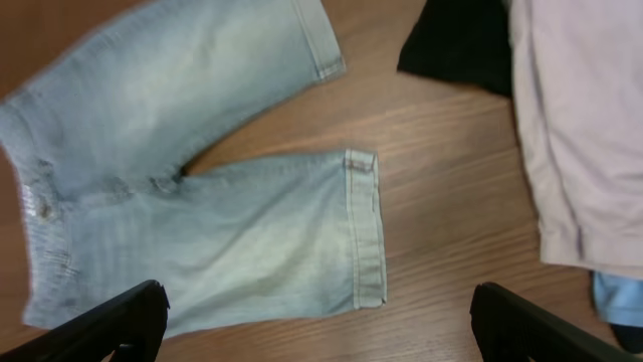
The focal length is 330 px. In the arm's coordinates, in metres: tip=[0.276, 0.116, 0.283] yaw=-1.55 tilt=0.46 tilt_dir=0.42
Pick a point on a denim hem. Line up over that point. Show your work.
Denim hem: pixel (363, 194)
Going straight down, the gripper lands at: (367, 208)
Error right in the image ~ -0.005 m
Error up in the image ~ 0.016 m
Image right, in the arm's axes = (cos(yaw), sin(yaw)) = (cos(-1.55), sin(-1.55)) = (0.021, -1.000)
Image up, in the arm's axes = (-sin(yaw), cos(yaw)) = (1.000, 0.021)
Move = error right * image right + error up * image up = -0.005 * (0.021, -1.000) + 0.016 * (1.000, 0.021) = (0.016, 0.005) m
Goal = tip + move = (0.276, 0.116) + (0.016, 0.005) = (0.292, 0.121) m
Distance to move = sqrt(0.016**2 + 0.005**2) = 0.017 m
Lined up to begin with (within 0.02 m)? 0.017 < 0.02, so yes
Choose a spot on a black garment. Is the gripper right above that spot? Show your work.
Black garment: pixel (456, 50)
Going straight down, the gripper lands at: (367, 208)
Error right in the image ~ 0.099 m
Error up in the image ~ 0.177 m
Image right, in the arm's axes = (cos(yaw), sin(yaw)) = (cos(-1.55), sin(-1.55)) = (0.021, -1.000)
Image up, in the arm's axes = (-sin(yaw), cos(yaw)) = (1.000, 0.021)
Move = error right * image right + error up * image up = 0.099 * (0.021, -1.000) + 0.177 * (1.000, 0.021) = (0.179, -0.095) m
Goal = tip + move = (0.276, 0.116) + (0.179, -0.095) = (0.455, 0.021) m
Distance to move = sqrt(0.179**2 + (-0.095)**2) = 0.203 m
Lined up (within 0.02 m)? 0.203 >= 0.02, so no
